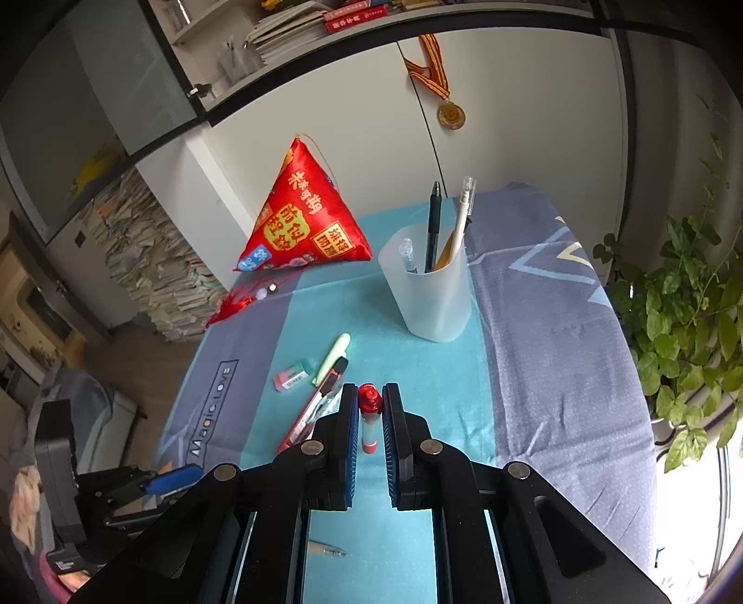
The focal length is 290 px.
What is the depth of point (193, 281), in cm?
105.9
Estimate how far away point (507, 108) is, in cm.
44.5
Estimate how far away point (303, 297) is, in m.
0.407
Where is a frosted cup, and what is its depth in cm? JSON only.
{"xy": [434, 303], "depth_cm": 23.9}
